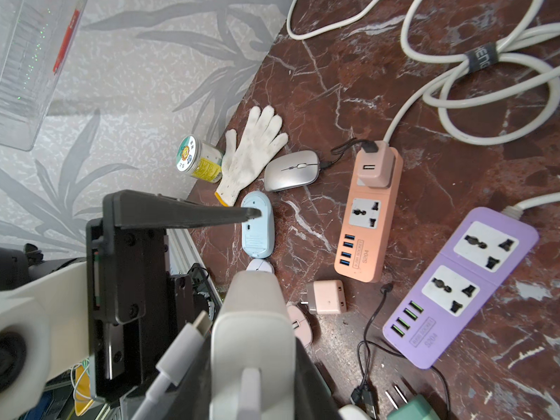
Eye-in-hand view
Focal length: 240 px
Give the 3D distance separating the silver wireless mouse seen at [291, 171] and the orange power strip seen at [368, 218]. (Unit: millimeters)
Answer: Approximately 145 mm.
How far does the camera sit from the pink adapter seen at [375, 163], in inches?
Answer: Around 10.8 in.
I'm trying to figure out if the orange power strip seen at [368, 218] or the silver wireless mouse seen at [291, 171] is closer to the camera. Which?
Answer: The orange power strip is nearer.
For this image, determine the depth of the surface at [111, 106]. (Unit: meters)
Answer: About 0.446 m from the camera.
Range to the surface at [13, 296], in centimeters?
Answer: Looks like 7.6 cm.
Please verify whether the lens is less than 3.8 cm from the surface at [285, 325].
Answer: no
